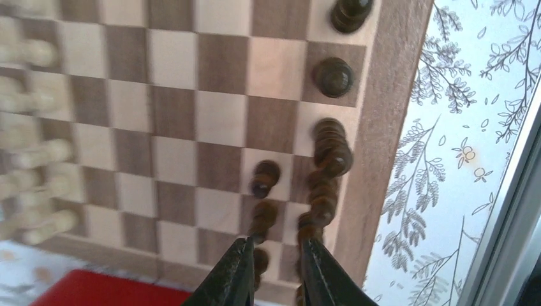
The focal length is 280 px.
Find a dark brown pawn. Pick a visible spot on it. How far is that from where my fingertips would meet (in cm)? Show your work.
Where the fingertips would meet: pixel (276, 251), depth ≈ 9.5 cm
Dark brown pawn: pixel (265, 178), depth ≈ 14.4 cm
Forward = object depth - fingertip depth = 14.4 - 9.5 = 4.9 cm
Right of the fingertips ≈ -0.5 cm
Down from the fingertips ≈ -2.0 cm
Total distance = √(forward² + right² + down²) = √(4.9² + (-0.5)² + (-2.0)²) = 5.3 cm
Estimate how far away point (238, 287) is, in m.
0.067
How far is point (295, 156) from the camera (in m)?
0.160
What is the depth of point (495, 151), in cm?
16.3
